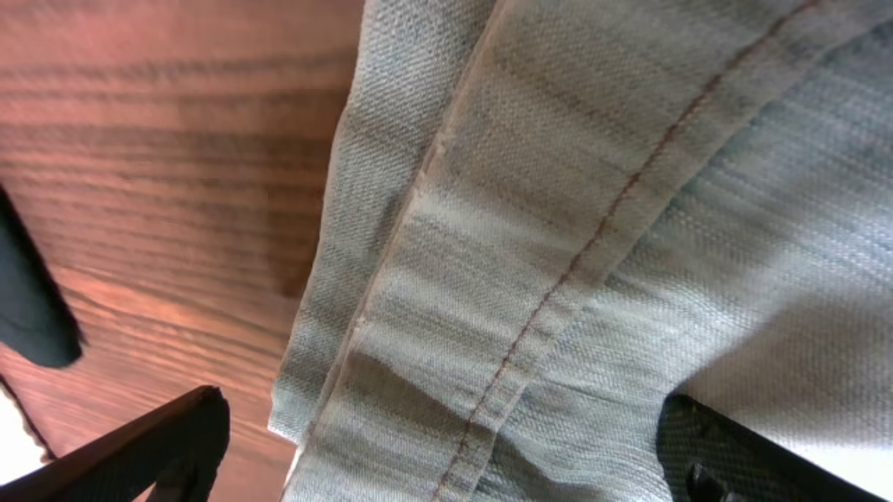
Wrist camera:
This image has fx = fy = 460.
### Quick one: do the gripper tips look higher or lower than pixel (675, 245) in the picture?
lower

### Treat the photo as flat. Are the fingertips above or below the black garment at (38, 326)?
below

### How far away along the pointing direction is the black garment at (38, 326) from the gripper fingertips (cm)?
4.1 cm

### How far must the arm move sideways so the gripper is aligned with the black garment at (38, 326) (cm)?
left 12.4 cm

